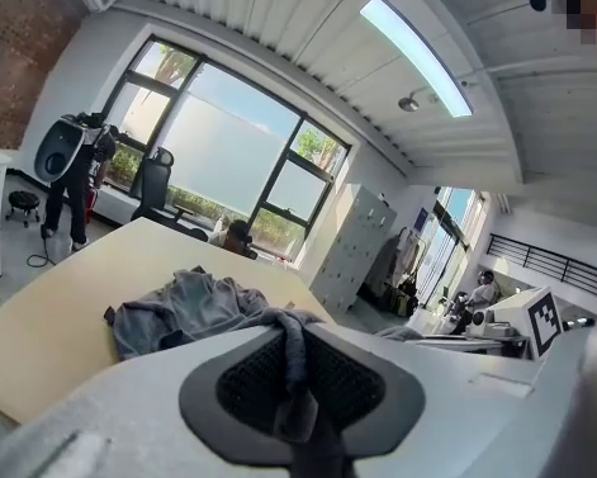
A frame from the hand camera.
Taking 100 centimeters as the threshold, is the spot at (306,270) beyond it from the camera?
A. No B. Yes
B
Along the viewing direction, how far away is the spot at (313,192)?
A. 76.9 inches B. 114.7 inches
B
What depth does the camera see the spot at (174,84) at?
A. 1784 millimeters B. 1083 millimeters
A
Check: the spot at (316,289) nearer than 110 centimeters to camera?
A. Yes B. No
B
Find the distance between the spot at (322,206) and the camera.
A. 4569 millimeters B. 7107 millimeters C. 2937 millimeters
C
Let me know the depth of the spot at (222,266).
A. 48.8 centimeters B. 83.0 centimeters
B
